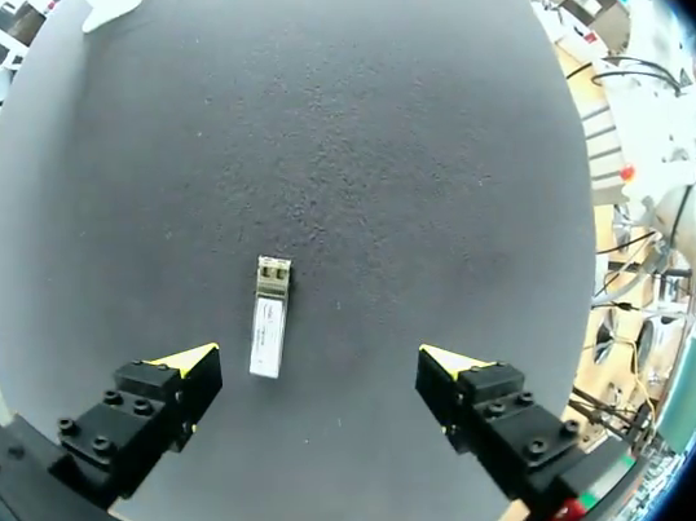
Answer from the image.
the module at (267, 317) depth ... 11.5 cm.
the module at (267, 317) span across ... 1.4 cm.
